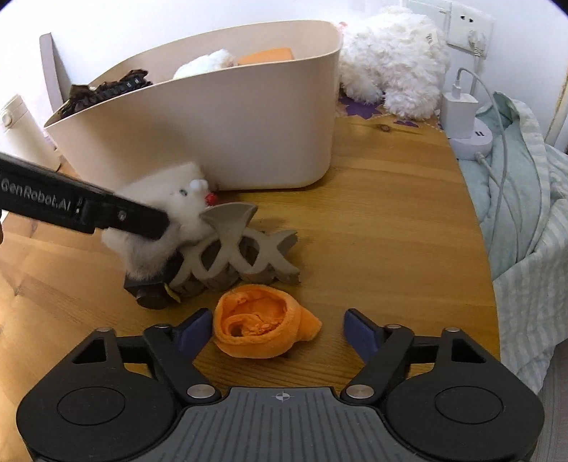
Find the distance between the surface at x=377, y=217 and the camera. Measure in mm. Around 209 millimetres.
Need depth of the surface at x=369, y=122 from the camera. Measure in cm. 29.9 centimetres or so.
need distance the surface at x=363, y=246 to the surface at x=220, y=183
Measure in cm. The distance is about 12.6 centimetres.
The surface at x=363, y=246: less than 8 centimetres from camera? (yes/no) No.
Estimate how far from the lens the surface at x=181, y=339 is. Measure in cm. That's 9.7 centimetres.
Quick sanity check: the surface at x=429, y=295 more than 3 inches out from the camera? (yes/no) Yes.
